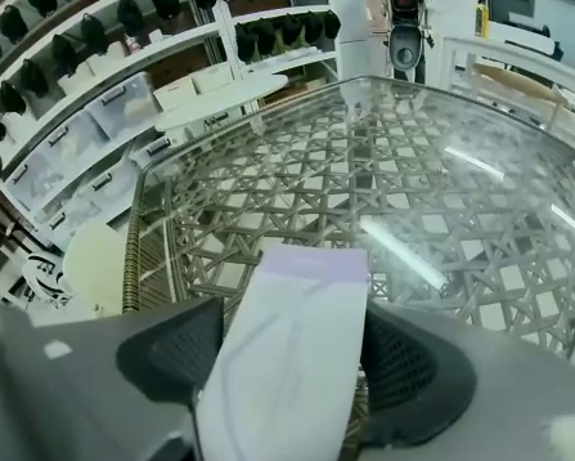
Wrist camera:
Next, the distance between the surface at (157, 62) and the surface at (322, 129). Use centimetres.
approximately 195.5 cm

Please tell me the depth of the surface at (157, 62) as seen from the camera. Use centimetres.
approximately 114.2 cm

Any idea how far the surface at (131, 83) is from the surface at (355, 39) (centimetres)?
approximately 198.6 cm

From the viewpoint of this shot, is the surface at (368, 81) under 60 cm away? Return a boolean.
true

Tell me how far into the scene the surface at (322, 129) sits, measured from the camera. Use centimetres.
approximately 29.4 cm

